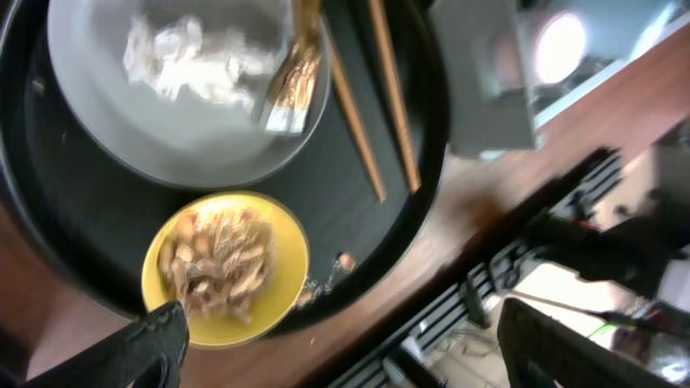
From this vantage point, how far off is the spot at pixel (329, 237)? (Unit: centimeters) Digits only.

35.0

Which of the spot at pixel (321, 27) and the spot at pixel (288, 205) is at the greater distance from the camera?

spot at pixel (288, 205)

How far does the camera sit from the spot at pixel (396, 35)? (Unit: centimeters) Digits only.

33.6

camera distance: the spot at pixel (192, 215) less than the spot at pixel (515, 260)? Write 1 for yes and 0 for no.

1

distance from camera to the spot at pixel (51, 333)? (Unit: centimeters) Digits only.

26.1

